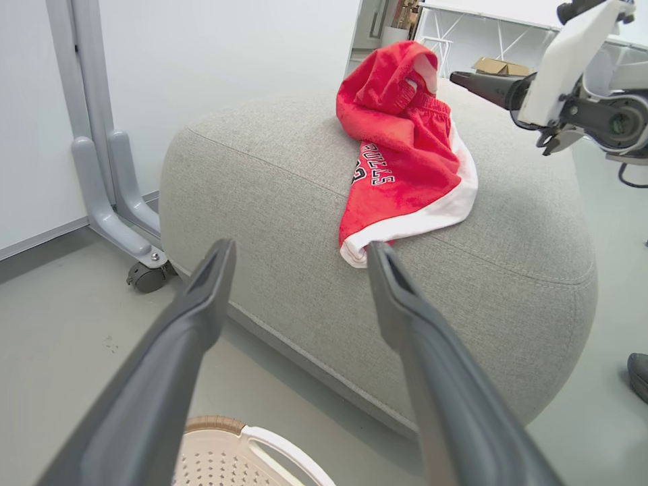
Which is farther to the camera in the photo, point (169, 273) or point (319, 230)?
point (169, 273)

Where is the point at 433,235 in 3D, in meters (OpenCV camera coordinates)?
(0.101, -0.008, 0.316)

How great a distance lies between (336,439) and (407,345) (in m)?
0.463

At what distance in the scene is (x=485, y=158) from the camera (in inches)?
16.48

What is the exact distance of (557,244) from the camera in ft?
1.050

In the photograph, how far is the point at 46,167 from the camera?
0.504 meters

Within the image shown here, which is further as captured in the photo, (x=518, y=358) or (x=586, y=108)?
(x=518, y=358)

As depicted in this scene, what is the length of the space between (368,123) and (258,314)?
27.8 centimetres

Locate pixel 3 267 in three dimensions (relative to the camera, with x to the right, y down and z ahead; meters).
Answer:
(-0.604, 0.049, 0.555)

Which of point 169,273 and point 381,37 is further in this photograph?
point 381,37

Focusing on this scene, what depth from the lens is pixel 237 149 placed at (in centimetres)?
39.1

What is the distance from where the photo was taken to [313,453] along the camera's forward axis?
446 millimetres

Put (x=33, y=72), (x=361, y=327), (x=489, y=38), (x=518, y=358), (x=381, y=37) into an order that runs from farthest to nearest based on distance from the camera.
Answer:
(x=381, y=37)
(x=489, y=38)
(x=33, y=72)
(x=361, y=327)
(x=518, y=358)

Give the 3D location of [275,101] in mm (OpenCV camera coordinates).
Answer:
(-71, -214, 485)

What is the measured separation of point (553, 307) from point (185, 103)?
2.431 feet

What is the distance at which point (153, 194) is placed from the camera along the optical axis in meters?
0.726

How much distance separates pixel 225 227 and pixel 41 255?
48.2cm

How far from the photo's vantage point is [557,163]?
1.582ft

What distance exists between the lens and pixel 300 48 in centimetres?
97.9

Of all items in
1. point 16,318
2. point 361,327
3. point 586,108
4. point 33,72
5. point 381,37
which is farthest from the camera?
point 381,37

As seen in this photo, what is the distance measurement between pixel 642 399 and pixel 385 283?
86.6 cm

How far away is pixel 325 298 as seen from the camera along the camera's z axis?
1.194 feet

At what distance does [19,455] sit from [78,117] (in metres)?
0.507
